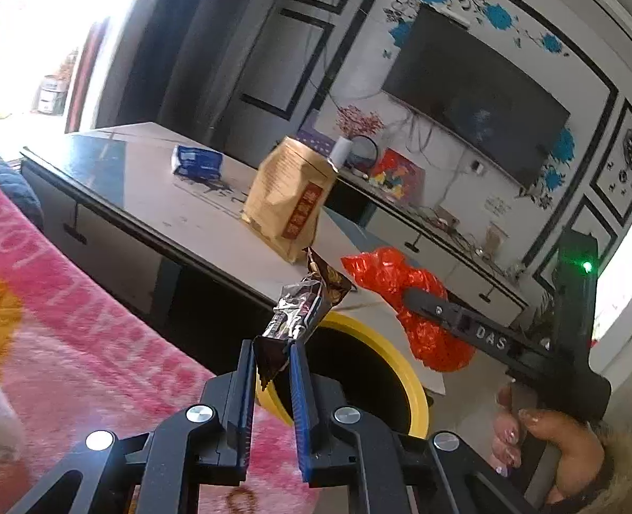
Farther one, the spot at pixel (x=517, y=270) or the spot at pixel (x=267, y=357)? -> The spot at pixel (x=517, y=270)
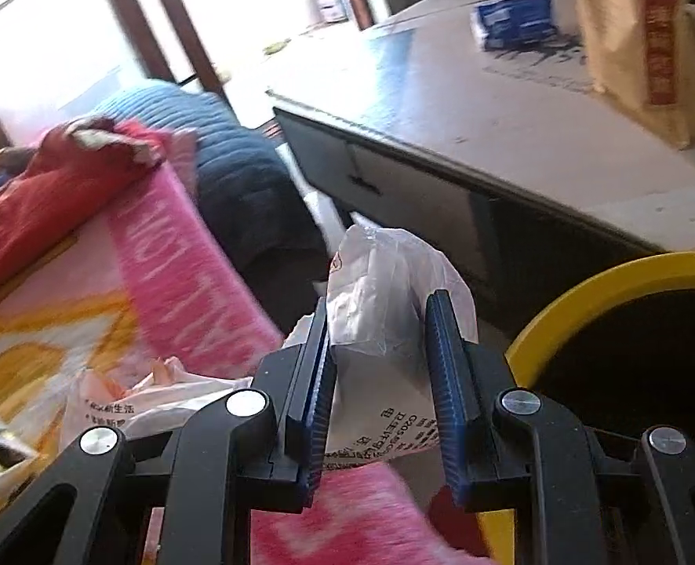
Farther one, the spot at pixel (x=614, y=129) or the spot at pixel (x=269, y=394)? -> The spot at pixel (x=614, y=129)
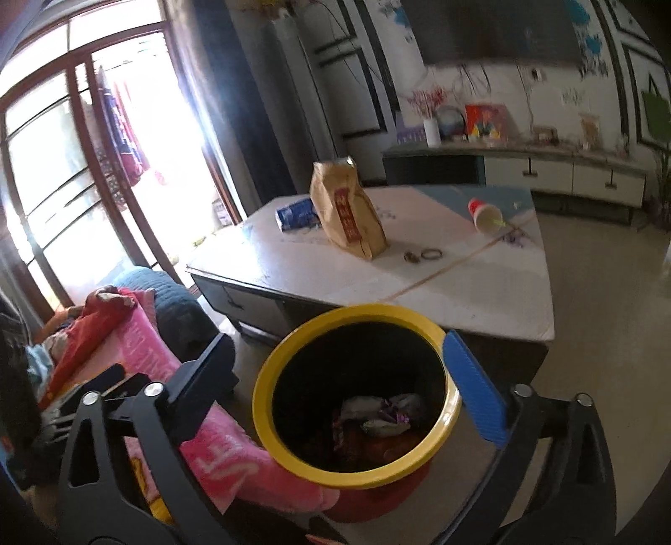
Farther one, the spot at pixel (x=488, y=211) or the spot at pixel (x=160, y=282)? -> The spot at pixel (x=160, y=282)
